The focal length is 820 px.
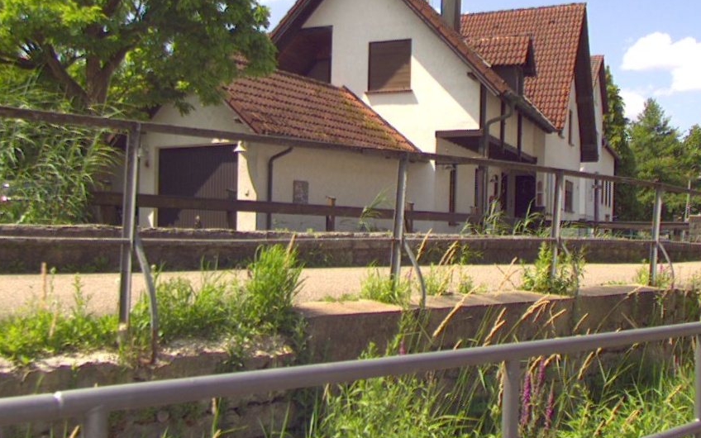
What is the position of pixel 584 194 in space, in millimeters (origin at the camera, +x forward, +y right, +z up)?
(42104, 11794, 1189)

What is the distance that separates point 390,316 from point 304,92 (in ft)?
48.6

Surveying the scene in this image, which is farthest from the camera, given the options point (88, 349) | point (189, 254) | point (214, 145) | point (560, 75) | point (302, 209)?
point (560, 75)

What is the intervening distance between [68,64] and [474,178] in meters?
13.6

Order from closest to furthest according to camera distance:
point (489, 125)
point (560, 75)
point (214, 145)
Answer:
point (214, 145)
point (489, 125)
point (560, 75)

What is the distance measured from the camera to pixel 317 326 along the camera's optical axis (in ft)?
15.2

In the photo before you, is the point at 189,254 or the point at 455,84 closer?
the point at 189,254

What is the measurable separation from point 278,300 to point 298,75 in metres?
16.0

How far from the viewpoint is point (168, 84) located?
1463 centimetres

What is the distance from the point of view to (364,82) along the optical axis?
72.1 ft

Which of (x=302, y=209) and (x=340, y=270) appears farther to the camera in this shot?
(x=302, y=209)

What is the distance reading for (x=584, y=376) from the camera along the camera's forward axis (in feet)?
22.9

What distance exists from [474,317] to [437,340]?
40cm

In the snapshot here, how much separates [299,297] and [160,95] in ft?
35.6

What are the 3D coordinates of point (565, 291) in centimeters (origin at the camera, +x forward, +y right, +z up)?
(669, 173, -57)

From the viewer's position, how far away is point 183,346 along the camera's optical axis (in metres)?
4.08

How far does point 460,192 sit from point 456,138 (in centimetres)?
169

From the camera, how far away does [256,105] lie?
16.6 meters

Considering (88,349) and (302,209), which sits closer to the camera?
(88,349)

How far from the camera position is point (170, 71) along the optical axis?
13.9 m

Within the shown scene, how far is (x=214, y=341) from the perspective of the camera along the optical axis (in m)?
4.24

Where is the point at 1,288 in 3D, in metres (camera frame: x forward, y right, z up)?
(4.98, -2.16, -0.41)

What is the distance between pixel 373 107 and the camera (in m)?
21.9
